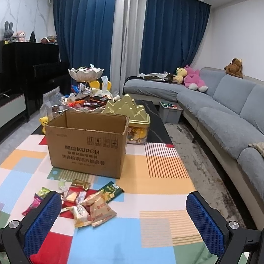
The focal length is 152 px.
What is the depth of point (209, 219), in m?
0.07
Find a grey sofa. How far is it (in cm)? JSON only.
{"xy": [245, 114], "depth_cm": 122.6}
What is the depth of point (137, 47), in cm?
235.0
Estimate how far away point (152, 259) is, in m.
0.25
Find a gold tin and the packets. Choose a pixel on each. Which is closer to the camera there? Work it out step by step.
Gold tin: at (130, 111), depth: about 58.0 cm
Packets: at (87, 204), depth: about 32.8 cm
Comparison: 32.8 < 58.0
Closer: packets
